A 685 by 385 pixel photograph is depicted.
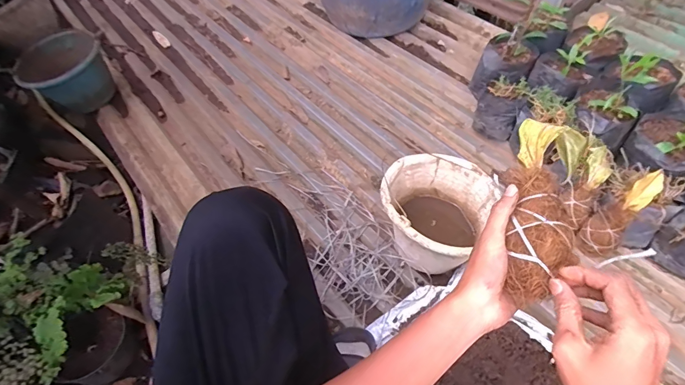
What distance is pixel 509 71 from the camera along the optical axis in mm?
1013

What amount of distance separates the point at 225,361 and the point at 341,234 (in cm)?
49.5

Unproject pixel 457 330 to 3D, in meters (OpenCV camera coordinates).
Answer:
(0.113, 0.136, 0.372)

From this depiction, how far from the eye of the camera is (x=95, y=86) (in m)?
1.14

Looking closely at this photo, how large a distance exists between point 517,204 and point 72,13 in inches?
71.08

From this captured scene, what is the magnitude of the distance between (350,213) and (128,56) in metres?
1.01

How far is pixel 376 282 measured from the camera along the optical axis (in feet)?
2.66

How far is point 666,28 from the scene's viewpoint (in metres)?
1.22

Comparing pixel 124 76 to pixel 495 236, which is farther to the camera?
pixel 124 76

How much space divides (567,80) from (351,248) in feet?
2.21

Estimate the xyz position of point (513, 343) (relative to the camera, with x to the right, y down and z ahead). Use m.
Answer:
(0.306, 0.269, 0.671)

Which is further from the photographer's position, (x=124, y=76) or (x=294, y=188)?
(x=124, y=76)

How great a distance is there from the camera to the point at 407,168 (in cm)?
82.3

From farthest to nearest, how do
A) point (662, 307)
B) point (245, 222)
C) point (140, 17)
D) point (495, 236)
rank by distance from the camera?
point (140, 17)
point (662, 307)
point (245, 222)
point (495, 236)

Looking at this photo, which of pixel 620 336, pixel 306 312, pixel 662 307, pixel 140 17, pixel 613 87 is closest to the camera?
pixel 620 336

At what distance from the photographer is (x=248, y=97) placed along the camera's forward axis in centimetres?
121.7

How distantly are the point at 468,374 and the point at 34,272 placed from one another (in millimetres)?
792

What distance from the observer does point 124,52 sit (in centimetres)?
135.4

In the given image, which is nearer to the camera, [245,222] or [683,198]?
[245,222]

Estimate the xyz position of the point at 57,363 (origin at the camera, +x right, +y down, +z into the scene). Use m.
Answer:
(-0.448, 0.269, 0.610)

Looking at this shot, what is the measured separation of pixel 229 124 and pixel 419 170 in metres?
0.60

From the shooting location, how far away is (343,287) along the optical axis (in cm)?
80.2

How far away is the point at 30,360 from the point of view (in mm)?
589
